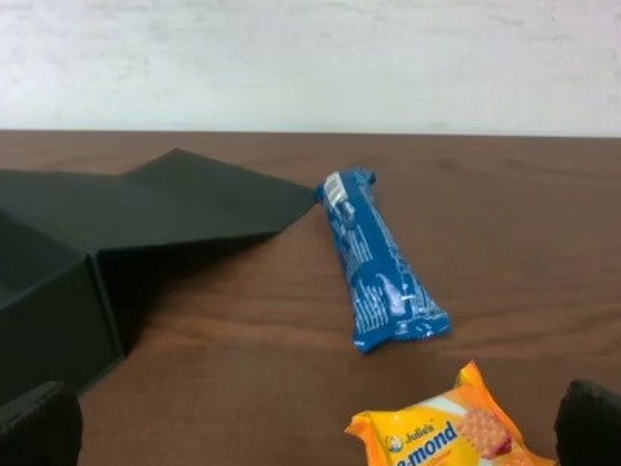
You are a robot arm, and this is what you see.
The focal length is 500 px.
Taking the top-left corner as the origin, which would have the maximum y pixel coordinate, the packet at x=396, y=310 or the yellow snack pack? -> the yellow snack pack
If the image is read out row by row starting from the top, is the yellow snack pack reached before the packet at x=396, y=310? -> no
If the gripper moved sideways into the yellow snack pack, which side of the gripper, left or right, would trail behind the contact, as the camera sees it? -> left
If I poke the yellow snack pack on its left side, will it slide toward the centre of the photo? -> no
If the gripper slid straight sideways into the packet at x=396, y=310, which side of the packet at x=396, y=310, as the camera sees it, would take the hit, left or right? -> left
